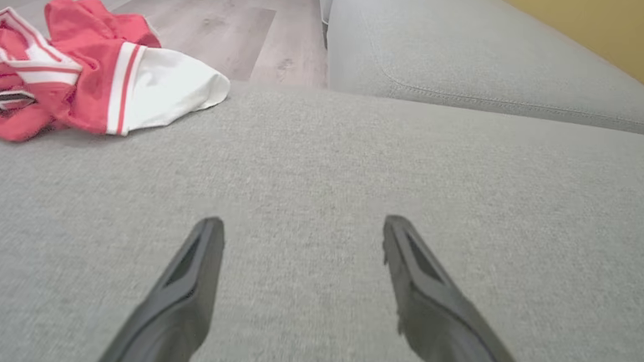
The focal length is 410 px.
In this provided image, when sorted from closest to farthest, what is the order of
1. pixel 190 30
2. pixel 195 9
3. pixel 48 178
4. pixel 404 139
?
pixel 48 178 → pixel 404 139 → pixel 190 30 → pixel 195 9

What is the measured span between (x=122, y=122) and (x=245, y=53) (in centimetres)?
139.9

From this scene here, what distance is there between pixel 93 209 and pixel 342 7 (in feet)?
3.88

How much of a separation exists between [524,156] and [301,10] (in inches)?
86.72

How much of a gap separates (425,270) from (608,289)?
213 millimetres

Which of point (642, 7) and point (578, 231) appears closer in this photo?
point (578, 231)

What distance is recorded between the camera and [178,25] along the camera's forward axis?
180.1 centimetres

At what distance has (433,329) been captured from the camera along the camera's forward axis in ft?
0.25

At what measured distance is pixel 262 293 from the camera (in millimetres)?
203

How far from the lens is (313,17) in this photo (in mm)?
2239

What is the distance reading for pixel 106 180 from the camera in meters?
0.26

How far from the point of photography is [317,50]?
178.1 cm

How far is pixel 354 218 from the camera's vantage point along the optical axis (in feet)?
0.84

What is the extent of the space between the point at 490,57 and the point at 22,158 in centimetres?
68.4

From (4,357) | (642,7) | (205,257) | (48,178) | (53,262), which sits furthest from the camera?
(642,7)

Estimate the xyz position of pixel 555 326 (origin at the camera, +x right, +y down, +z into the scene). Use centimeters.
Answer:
(12.1, 7.6, 21.2)

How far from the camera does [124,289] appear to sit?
0.19 meters

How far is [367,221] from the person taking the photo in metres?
0.26

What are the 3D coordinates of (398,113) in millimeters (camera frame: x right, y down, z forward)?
(76, -68, 415)

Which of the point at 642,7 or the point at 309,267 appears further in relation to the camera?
the point at 642,7

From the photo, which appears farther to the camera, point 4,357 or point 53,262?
point 53,262

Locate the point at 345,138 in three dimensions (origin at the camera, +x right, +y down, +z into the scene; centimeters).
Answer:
(1.9, -3.5, 34.1)

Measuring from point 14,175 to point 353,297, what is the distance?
0.751 feet
